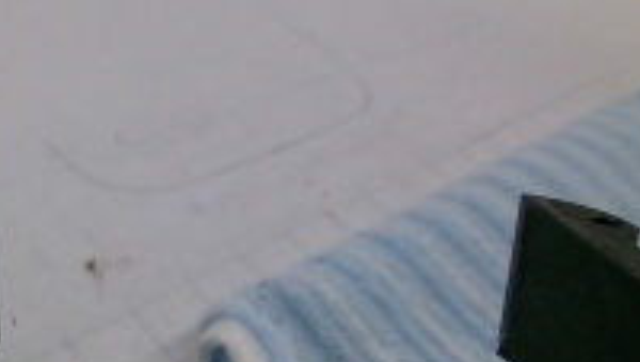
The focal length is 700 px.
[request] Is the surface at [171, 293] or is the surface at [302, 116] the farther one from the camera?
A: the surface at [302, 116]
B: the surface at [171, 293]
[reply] A
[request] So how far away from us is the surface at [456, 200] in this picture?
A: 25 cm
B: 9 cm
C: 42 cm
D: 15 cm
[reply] A
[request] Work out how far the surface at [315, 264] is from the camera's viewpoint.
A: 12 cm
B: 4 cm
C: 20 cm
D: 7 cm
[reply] C
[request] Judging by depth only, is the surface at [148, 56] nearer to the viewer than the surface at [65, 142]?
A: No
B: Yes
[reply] A
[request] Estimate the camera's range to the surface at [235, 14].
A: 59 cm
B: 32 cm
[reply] B
